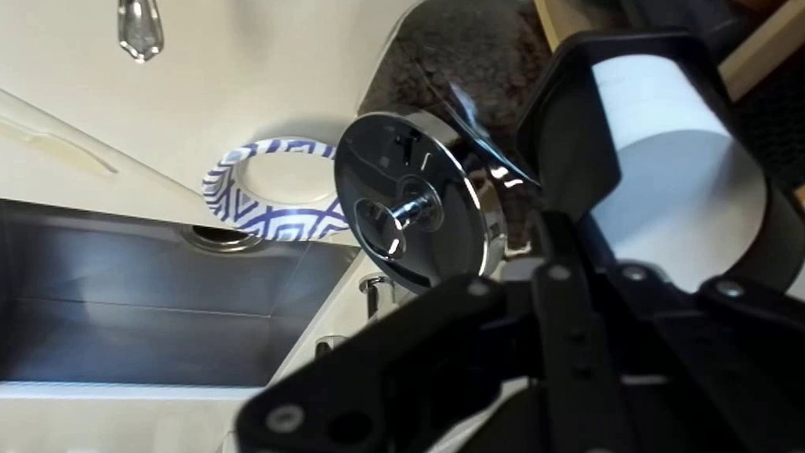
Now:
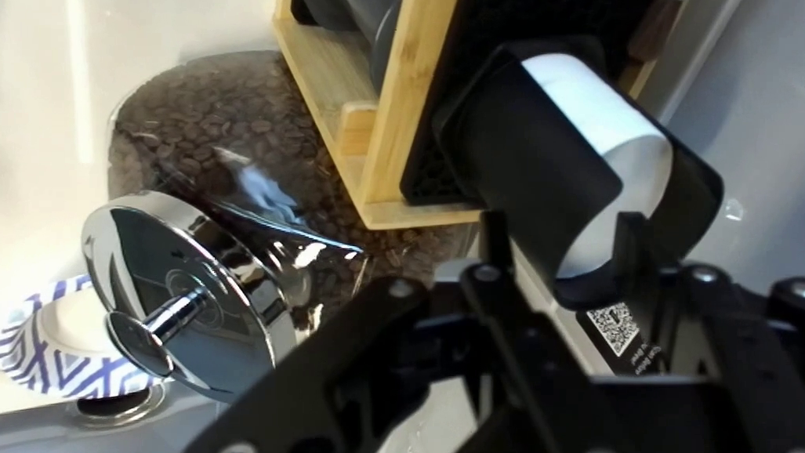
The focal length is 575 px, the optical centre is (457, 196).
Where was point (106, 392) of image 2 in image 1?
[264, 234]
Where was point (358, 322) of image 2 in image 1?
on the gripper
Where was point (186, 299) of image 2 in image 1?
[416, 201]
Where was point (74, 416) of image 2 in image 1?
[188, 232]
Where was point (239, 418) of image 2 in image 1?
on the gripper
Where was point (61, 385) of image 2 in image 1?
[235, 218]
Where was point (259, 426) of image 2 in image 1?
on the gripper
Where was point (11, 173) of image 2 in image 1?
[271, 40]
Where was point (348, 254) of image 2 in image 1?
hidden
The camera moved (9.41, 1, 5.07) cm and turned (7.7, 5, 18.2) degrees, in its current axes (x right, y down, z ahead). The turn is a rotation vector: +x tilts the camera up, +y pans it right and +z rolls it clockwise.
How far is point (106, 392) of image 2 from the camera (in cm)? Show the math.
Same point in image 1: (264, 234)
Lens distortion: small
Without the rotation = (264, 234) rotated by (-7.7, -5, -18.2) degrees = (237, 385)
Disparity in x = 237 - 106 = 131 px
Pixels from centre = 237 - 457 = -220 px
Depth = (focal length × move right - pixels from centre × move ahead) / disparity = (575 × 9.41 - (-220) × 5.07) / 131 = (5410.75 - (-1115.4)) / 131 = 6526.15 / 131 = 49.8 cm
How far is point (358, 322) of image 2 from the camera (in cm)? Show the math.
Same point in image 1: it moves with the camera, so can't triangulate
Depth ≈ 10.8 cm
